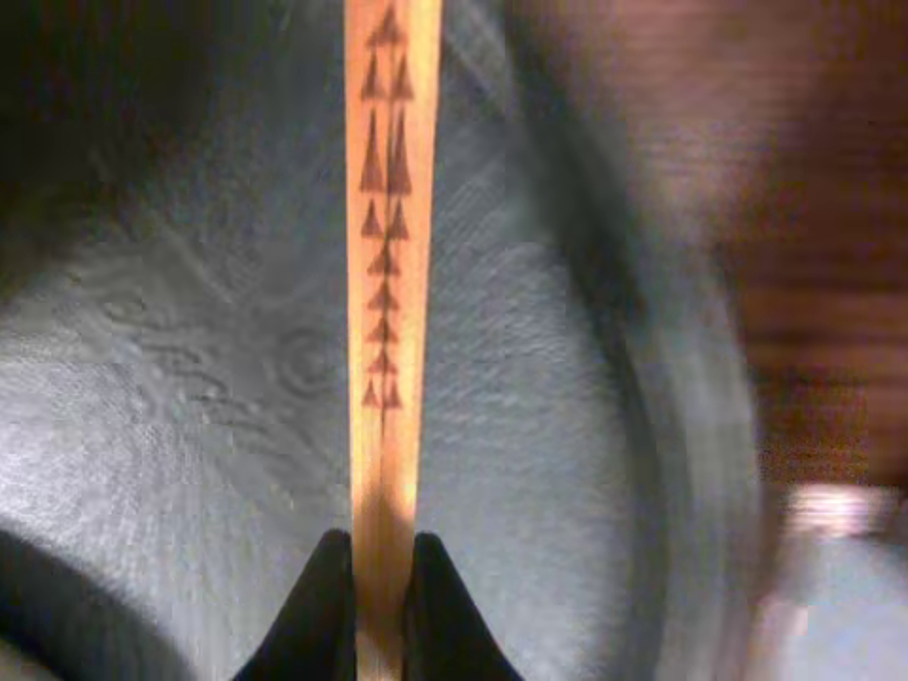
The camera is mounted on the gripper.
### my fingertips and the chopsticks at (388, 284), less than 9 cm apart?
Yep

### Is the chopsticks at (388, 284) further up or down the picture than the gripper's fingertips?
Up

